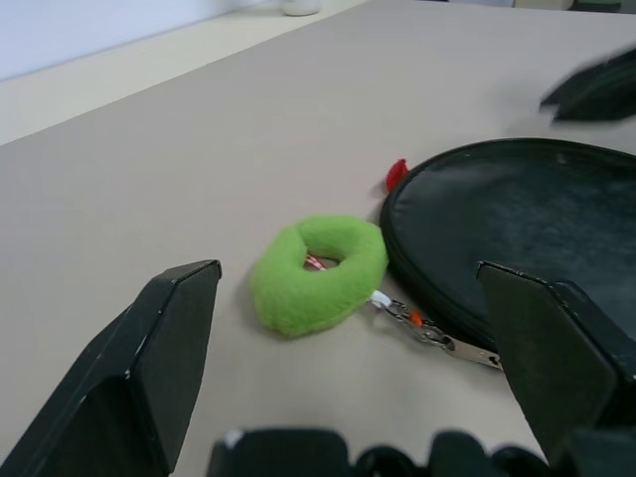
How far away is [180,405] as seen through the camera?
0.240 ft

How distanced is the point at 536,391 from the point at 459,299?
0.095 metres

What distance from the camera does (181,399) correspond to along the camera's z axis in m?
0.074

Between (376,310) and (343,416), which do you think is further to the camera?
(376,310)

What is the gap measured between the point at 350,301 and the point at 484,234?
0.278ft

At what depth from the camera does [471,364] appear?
167 millimetres

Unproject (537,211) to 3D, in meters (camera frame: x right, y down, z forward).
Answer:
(0.124, -0.016, 0.220)

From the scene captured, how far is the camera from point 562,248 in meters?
0.197

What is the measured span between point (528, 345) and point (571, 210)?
0.175 m

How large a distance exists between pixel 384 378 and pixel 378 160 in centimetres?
17.3

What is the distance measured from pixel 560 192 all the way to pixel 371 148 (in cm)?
13.3

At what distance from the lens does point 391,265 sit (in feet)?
0.668

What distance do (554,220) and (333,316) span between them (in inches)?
5.34

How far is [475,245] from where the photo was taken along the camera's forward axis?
0.652ft

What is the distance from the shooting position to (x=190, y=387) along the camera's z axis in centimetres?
7.9

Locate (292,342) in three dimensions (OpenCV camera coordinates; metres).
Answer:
(-0.011, 0.047, 0.179)

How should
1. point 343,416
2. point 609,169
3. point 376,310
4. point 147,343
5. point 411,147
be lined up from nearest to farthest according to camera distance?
point 147,343 < point 343,416 < point 376,310 < point 609,169 < point 411,147

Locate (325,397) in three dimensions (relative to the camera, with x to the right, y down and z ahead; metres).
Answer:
(0.003, 0.064, 0.158)

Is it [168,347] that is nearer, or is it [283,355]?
[168,347]

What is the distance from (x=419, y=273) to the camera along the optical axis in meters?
0.181

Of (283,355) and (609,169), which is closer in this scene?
(283,355)

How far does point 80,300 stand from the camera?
0.659 ft

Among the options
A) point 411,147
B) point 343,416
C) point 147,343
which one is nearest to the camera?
point 147,343
